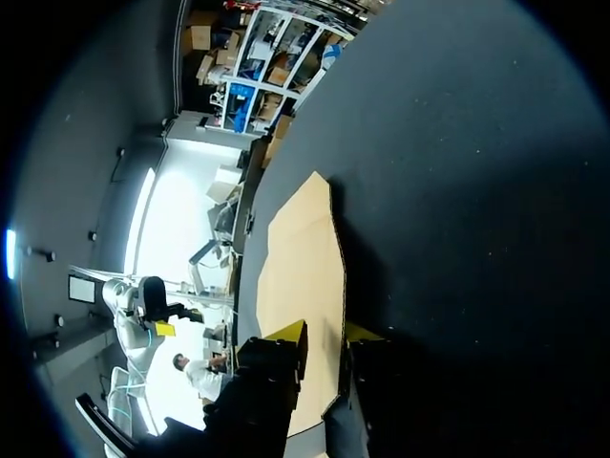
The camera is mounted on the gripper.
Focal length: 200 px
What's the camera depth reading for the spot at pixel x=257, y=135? Estimated at 3.30 m.
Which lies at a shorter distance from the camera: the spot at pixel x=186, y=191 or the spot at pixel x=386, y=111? Looks like the spot at pixel x=386, y=111.
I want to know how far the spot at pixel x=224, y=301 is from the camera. The spot at pixel x=224, y=301 sits about 1.32 m away.
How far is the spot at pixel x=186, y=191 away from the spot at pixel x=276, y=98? The distance is about 2.11 m.
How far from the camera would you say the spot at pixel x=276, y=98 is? 2.50 m from the camera.
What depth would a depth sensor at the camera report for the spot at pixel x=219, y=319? 2.70 m.
